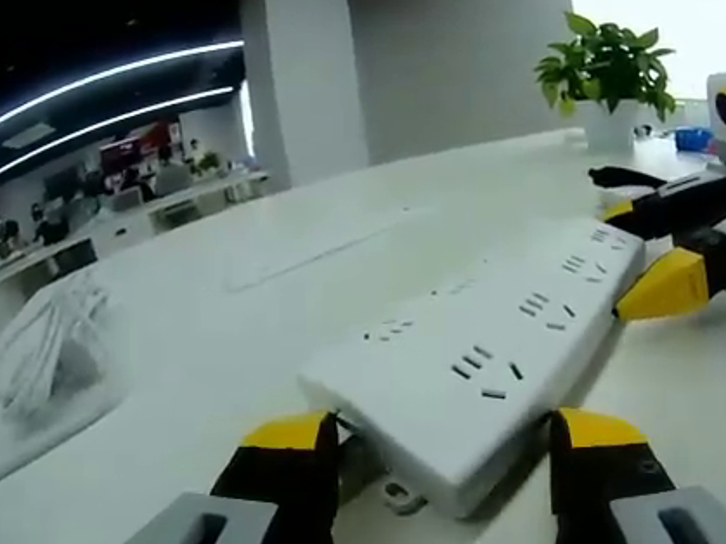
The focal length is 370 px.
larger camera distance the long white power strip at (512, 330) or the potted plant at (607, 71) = potted plant
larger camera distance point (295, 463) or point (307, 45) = point (307, 45)
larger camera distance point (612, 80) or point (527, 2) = point (527, 2)
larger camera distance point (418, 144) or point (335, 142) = point (418, 144)
